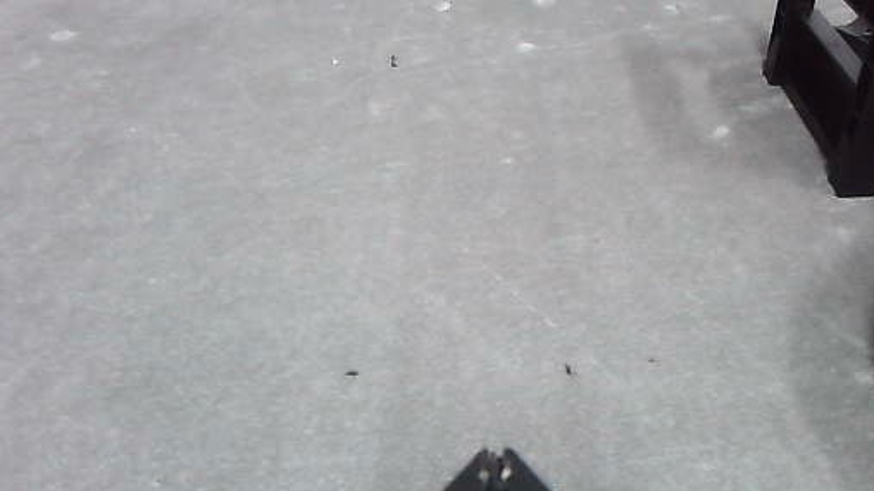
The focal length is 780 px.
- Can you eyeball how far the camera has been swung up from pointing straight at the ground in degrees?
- Approx. 54 deg
